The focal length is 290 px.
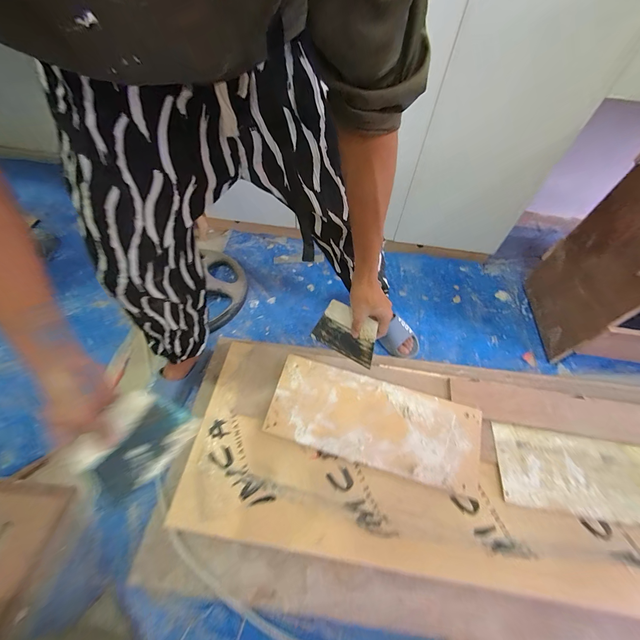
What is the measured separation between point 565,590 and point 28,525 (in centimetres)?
118.2

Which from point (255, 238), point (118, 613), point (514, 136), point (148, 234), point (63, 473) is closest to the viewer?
point (148, 234)

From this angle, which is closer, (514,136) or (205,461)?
(205,461)

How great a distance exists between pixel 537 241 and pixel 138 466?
1897 millimetres

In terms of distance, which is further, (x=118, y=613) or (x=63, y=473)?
(x=63, y=473)

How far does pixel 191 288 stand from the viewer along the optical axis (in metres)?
0.675

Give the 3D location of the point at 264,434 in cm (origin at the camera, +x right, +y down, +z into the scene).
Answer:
(-14.5, 29.9, 75.0)

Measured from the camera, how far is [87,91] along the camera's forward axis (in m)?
0.370

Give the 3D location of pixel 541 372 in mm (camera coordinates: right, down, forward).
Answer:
(750, 179, 969)

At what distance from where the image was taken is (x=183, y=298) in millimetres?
662

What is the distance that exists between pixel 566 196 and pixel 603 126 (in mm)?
289

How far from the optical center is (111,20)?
0.619 feet

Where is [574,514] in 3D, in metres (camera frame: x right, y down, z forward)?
(0.605, 0.463, 0.680)

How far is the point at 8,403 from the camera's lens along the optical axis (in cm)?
88.6

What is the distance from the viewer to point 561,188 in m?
1.287

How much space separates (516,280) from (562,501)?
0.836 meters

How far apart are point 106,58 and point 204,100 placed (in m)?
0.271

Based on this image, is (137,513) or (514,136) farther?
(514,136)

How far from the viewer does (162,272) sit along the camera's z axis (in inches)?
21.86

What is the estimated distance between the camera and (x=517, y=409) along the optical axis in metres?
0.797

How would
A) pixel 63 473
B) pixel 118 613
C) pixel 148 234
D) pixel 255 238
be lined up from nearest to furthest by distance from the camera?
pixel 148 234
pixel 118 613
pixel 63 473
pixel 255 238

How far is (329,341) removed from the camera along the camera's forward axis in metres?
0.602

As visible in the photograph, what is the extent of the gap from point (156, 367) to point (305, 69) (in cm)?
88.9
